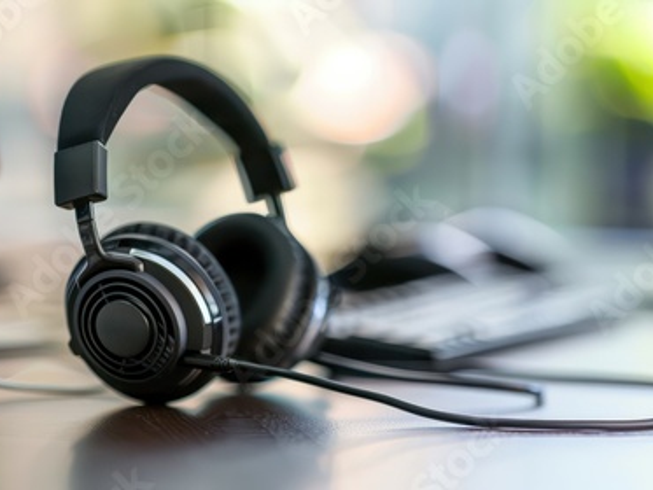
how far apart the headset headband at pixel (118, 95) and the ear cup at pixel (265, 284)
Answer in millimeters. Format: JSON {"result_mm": 179}
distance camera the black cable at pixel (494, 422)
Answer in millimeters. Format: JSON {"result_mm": 912}
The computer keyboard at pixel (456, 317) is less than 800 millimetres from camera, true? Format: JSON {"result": false}
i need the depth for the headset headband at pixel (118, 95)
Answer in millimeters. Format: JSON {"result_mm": 902}
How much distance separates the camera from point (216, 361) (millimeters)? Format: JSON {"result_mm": 903}
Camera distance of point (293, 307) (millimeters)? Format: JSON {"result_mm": 988}
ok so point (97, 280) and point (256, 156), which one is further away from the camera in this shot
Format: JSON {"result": "point (256, 156)"}
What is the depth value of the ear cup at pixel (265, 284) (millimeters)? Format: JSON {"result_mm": 1006}
